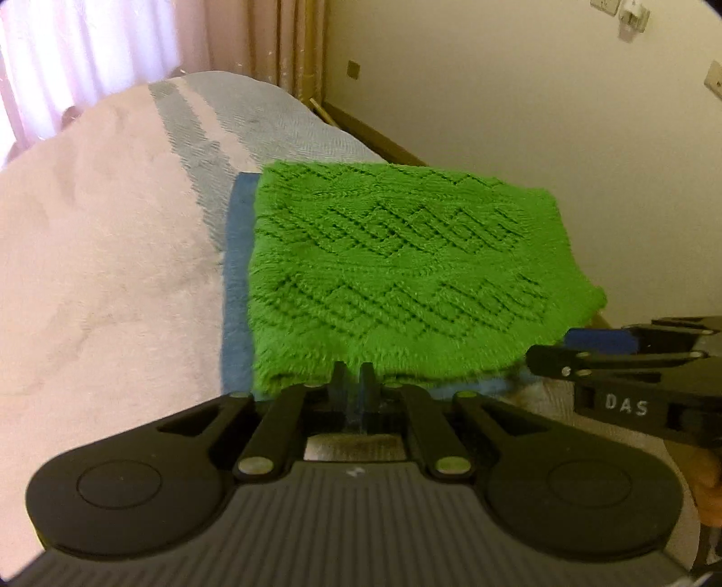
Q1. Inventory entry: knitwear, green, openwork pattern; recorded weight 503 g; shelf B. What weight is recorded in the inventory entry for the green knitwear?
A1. The recorded weight is 503 g.

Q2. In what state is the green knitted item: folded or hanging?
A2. Folded.

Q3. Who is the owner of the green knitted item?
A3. The photo cannot show this.

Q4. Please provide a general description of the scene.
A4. A green knitted item with a zigzag openwork pattern rests on blue fabric on top of a pale bed covering with grey stripes. A black gripper occupies the foreground, and part of a hand is visible at the right edge. Curtains and a plain, light-coloured wall can be seen in the background.

Q5. How do the pale bedspread at (99, 253) and the point at (351, 468) compare, which is closer to the camera?
A5. The point at (351, 468)

Q6. distance camera the folded green knit garment at (397, 271)
Report lengths in m. Round it.
A6. 0.24 meters

